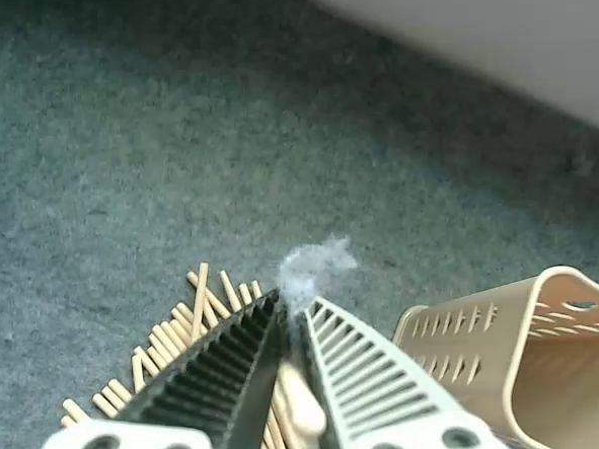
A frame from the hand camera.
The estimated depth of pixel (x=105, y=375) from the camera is 0.300 meters.
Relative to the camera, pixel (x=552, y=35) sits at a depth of 0.351 meters.
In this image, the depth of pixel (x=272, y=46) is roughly 0.384 meters.
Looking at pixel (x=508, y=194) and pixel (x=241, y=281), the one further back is pixel (x=508, y=194).
